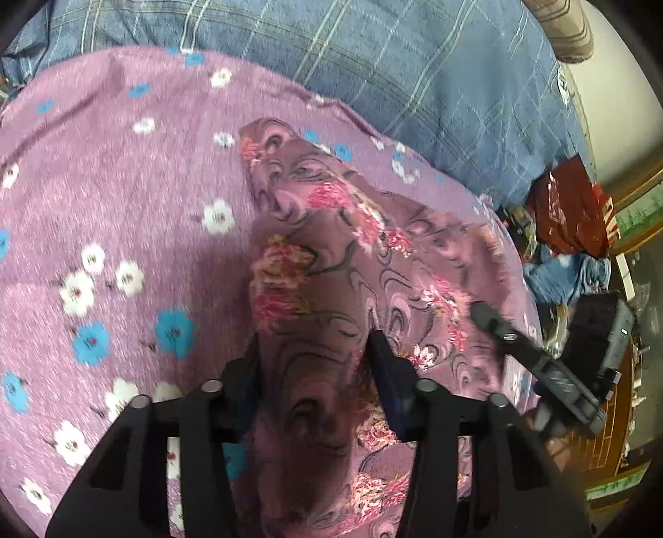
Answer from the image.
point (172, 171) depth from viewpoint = 5in
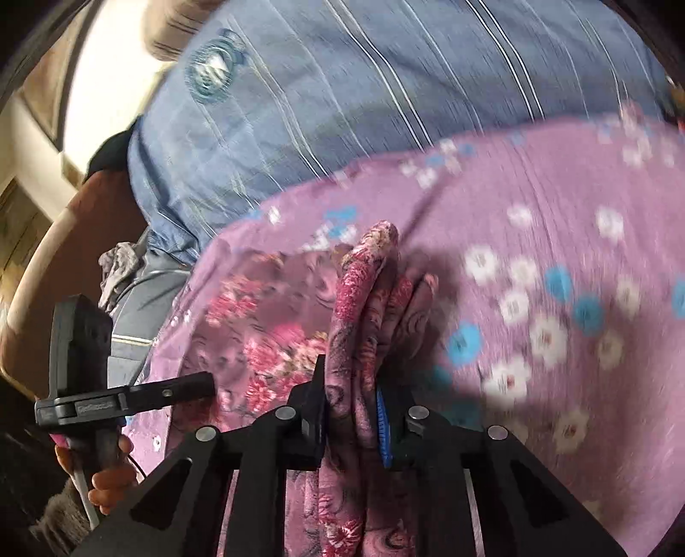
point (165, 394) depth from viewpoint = 6in
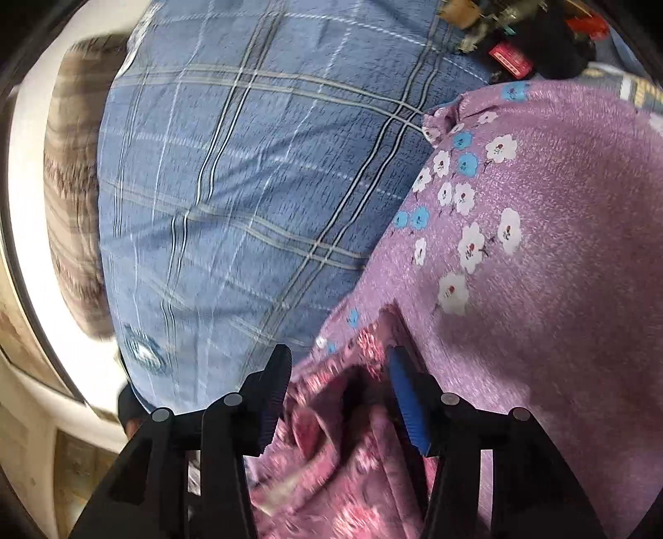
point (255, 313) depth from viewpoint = 11in
